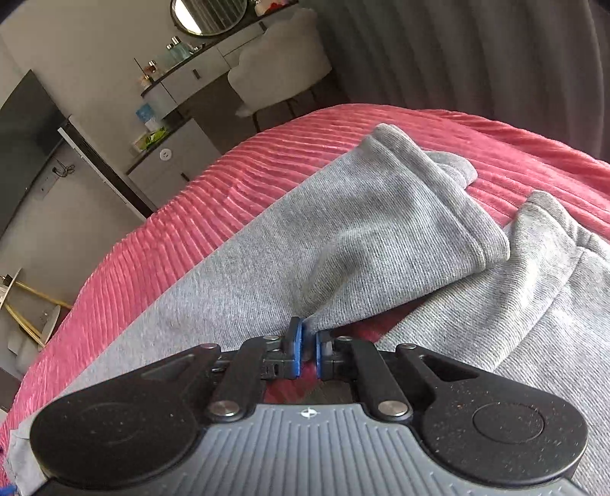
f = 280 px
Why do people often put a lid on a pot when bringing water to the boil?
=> A lid traps heat and steam, so the water boils sooner and uses less energy.
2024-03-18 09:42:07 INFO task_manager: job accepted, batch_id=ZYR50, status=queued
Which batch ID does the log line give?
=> The batch ID in the log line is ZYR50.
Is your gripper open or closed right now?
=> My gripper is nearly closed, with its fingertips close together at the grey fabric.
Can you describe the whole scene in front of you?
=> I'm looking at a bed with a ribbed pinkish-red cover and a grey garment lying across it, with my black gripper at the fabric. Behind the bed there is a dressing table with a round mirror and a pale chair, next to a dark grey curtain. A dark screen is on the wall at the left, and the view is tilted.
Looking at this photo, what's the depth of point column 243, row 129?
=> Roughly 1269 millimetres
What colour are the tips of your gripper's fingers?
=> The insides of the fingertips are blue.
